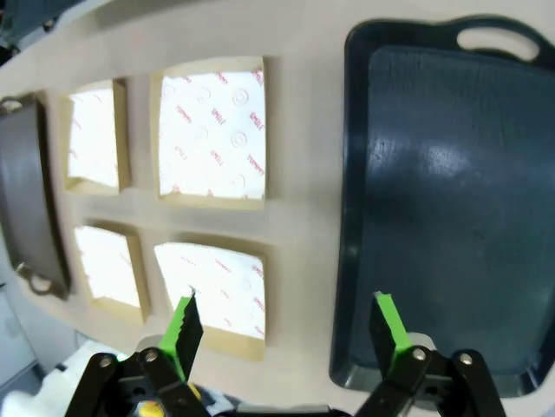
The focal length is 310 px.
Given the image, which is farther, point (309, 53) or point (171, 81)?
point (171, 81)

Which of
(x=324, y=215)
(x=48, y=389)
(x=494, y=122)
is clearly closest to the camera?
(x=494, y=122)

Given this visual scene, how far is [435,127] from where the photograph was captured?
0.821 ft

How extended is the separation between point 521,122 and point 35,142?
67.7 cm

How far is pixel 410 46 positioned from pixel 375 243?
18.9 cm

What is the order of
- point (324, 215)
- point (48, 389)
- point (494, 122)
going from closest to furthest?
point (494, 122) < point (324, 215) < point (48, 389)

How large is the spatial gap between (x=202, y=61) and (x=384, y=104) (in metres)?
0.189

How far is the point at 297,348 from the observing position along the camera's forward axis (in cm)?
36.9

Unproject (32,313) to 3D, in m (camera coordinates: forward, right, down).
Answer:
(2.434, -2.599, 1.015)

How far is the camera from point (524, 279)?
25.6 cm

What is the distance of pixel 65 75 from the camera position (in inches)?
14.33

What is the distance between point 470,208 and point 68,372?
87.7 cm

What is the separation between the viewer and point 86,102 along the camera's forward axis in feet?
1.186

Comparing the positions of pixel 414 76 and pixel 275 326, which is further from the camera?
pixel 275 326

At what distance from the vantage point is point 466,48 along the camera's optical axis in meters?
0.219

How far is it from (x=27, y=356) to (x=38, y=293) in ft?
12.830

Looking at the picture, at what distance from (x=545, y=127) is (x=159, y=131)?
407 mm

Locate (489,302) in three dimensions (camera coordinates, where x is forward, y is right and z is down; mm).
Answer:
(275, 220, 92)

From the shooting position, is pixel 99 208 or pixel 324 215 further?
pixel 99 208

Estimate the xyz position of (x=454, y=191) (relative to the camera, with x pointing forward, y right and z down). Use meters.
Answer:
(0.259, 0.159, -0.022)

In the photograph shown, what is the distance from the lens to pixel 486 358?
0.961 feet

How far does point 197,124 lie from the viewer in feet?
1.051

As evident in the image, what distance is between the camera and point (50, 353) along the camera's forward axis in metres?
2.585
